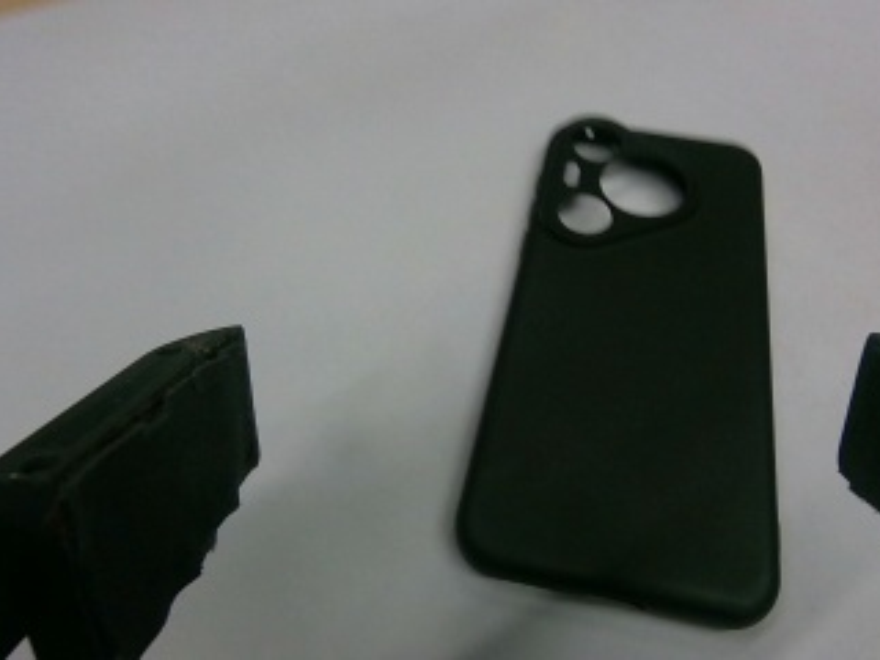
Prompt: the black phone case at x=639, y=383 how wide
(Unit: millimetres)
Response: 76

